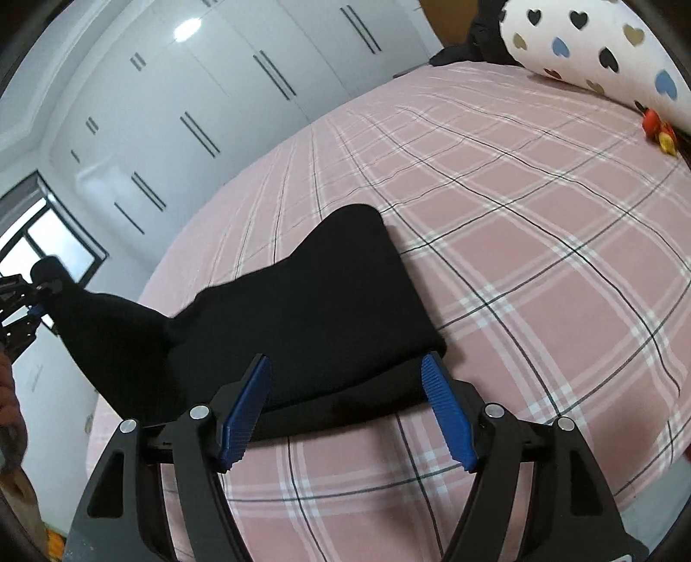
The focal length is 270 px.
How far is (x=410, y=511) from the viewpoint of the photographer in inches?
3.48

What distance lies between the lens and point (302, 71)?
4.491ft

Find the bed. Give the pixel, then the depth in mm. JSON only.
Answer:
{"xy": [540, 268], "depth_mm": 126}

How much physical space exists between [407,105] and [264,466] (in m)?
0.620

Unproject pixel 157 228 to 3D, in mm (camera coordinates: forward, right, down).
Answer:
(2052, -1777, -567)

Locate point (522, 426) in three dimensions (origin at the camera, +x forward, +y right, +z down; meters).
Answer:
(0.064, 0.058, 0.045)

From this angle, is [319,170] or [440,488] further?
[319,170]

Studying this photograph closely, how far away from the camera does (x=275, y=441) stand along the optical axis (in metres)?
0.154

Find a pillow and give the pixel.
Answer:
(605,52)

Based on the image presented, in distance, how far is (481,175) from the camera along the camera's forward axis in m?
0.203

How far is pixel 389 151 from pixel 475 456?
36.8 centimetres

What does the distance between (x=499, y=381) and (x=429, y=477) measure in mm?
56

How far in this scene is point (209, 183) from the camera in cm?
184.7

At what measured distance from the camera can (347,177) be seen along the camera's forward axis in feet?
1.149

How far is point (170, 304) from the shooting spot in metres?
0.483

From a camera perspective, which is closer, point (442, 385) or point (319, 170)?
point (442, 385)

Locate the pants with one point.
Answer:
[311,311]

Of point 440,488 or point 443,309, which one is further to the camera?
point 443,309

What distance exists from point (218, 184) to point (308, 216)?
76.81 inches

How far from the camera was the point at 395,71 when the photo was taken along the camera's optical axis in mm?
1408
